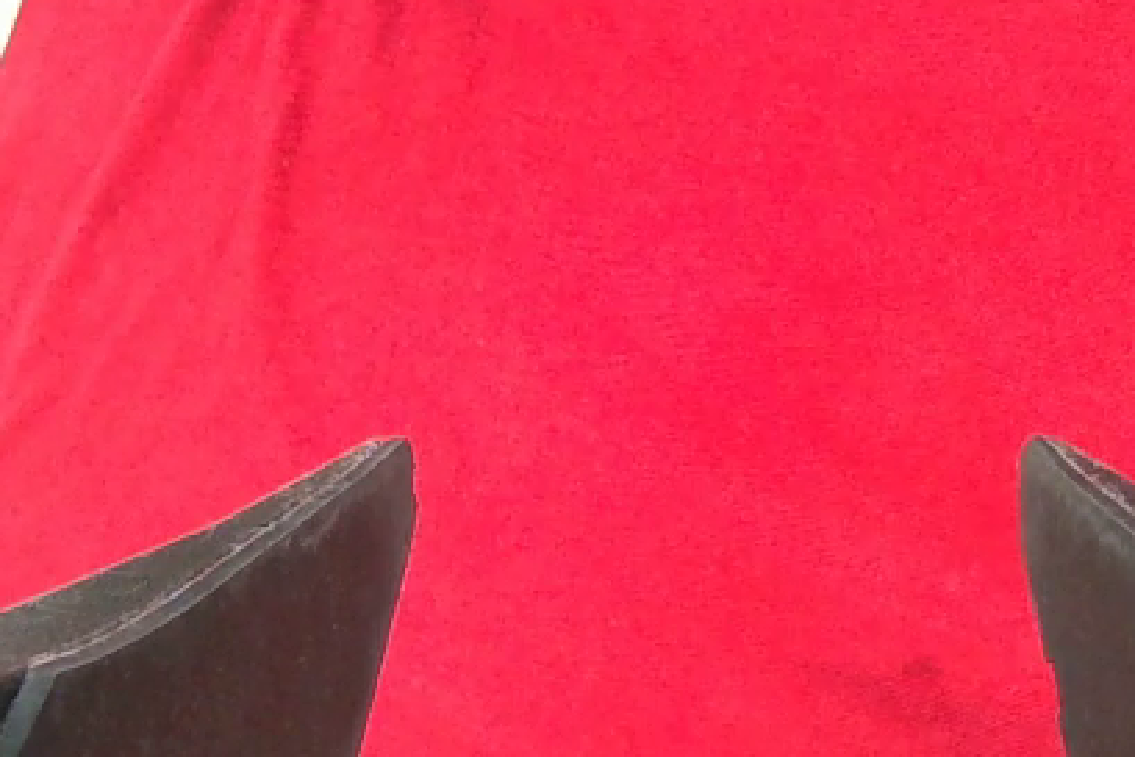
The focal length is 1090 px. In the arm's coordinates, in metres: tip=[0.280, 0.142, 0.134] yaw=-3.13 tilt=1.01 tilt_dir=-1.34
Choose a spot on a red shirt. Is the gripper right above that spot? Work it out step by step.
Red shirt: at (767, 92)
Going straight down, the gripper lands at: (882, 452)
Offset right in the image ≈ -0.027 m
Offset up in the image ≈ 0.090 m
Image right, in the arm's axes = (cos(yaw), sin(yaw)) = (cos(-3.13), sin(-3.13)) = (-1.000, -0.012)
Image up, in the arm's axes = (-sin(yaw), cos(yaw)) = (0.012, -1.000)
Move = offset right · image right + offset up · image up = -0.027 · (-1.000, -0.012) + 0.090 · (0.012, -1.000) = (0.028, -0.090) m
New position = tip + move = (0.280, 0.142) + (0.028, -0.090) = (0.308, 0.052) m
Distance to move = √(0.028² + (-0.090)²) = 0.094 m
Lined up (within 0.02 m)? 0.094 ≥ 0.02, so no
